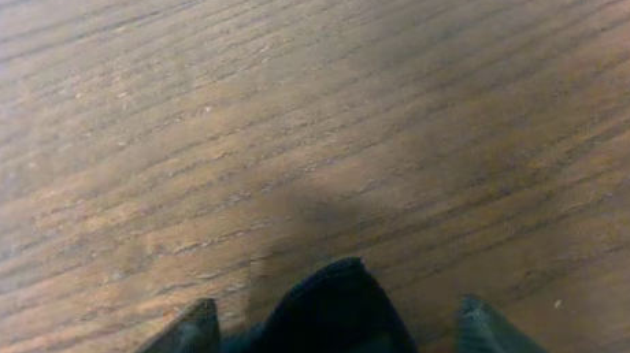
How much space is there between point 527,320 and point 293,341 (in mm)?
55

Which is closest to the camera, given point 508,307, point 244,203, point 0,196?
point 508,307

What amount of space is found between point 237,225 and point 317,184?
25 mm

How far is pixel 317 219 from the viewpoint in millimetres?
121

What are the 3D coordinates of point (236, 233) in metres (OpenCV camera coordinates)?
(-0.022, 0.016, 0.124)

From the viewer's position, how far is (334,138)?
0.129 m

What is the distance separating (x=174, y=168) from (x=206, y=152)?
0.011m

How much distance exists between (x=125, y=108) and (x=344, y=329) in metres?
0.102

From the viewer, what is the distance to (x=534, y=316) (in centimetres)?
10.0

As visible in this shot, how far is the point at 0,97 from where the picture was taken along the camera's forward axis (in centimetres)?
16.5

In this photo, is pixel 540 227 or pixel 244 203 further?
pixel 244 203

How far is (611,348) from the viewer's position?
0.094 metres

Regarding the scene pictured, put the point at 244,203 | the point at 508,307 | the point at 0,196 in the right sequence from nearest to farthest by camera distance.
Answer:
the point at 508,307 < the point at 244,203 < the point at 0,196

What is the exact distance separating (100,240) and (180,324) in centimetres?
6.5

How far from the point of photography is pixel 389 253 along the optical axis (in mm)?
113

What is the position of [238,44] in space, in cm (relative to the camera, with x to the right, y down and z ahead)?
(-2.5, -4.4, 15.0)

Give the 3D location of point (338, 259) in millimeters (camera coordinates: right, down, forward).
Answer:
(6, 21, 115)

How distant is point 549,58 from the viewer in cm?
12.3

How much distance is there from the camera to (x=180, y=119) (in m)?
0.143

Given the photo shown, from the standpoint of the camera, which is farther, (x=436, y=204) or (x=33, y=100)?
(x=33, y=100)

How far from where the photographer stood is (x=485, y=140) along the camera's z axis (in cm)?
11.8

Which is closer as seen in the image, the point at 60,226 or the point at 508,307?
the point at 508,307

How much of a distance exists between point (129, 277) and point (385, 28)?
107 mm
